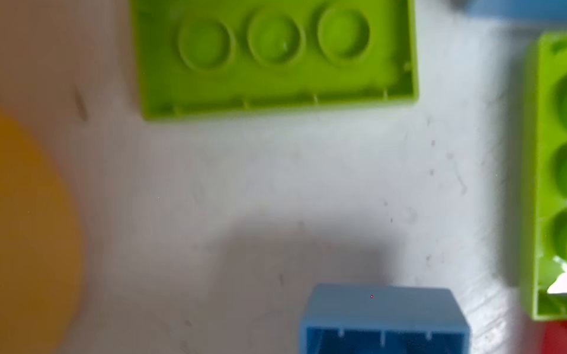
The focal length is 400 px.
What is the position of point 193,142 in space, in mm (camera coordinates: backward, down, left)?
(-117, -8, 22)

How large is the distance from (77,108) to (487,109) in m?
0.109

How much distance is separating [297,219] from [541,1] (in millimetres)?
76

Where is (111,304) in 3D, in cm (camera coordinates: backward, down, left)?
(-12.4, 3.4, 4.6)

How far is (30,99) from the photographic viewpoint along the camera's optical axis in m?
0.125

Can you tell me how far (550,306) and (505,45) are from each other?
0.065m

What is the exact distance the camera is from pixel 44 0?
123 millimetres

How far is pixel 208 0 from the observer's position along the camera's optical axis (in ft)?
0.338

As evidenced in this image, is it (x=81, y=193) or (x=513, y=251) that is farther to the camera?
(x=81, y=193)

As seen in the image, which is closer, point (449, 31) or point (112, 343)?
point (449, 31)

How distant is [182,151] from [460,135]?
2.95 inches

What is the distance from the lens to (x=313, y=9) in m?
0.099

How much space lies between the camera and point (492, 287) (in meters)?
0.100

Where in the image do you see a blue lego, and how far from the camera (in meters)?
(381, 341), 0.077 meters

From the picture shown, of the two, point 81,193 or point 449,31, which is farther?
point 81,193

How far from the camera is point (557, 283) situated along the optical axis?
0.298 ft

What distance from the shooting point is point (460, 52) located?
0.100m

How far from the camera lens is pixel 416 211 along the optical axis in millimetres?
104
